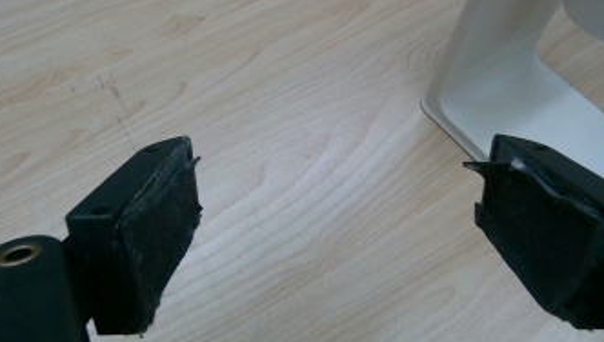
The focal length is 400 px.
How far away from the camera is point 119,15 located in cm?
34.5

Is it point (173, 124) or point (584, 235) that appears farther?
point (173, 124)

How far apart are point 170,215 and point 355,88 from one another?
235 millimetres

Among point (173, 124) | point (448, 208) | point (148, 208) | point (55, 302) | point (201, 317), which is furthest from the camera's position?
point (173, 124)

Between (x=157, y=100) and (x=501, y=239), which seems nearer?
(x=501, y=239)

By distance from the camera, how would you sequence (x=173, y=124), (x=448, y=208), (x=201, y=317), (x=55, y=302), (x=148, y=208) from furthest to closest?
(x=173, y=124), (x=448, y=208), (x=201, y=317), (x=148, y=208), (x=55, y=302)

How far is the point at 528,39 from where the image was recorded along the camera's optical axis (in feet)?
0.898

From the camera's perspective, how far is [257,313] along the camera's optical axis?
0.723 ft

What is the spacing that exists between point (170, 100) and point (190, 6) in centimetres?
10.8

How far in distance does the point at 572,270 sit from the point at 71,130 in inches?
11.98

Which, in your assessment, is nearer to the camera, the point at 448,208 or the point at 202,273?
the point at 202,273

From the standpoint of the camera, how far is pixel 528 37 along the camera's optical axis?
272 mm

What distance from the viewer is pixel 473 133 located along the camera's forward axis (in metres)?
0.268

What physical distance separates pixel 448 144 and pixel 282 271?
0.146 m

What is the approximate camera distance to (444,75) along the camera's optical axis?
0.263 m

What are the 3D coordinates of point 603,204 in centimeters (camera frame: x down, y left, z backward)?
(0.6, -5.5, -6.9)

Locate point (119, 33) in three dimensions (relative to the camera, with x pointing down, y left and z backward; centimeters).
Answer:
(-11.5, 15.3, -33.4)

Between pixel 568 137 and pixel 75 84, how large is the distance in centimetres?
36.2

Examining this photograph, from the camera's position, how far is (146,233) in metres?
0.081

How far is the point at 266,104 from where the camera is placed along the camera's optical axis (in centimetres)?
29.6

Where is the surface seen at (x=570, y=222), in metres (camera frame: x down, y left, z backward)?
(0.010, -0.052, -0.074)

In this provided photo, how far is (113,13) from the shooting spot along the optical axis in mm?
346

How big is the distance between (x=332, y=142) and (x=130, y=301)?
0.213 meters
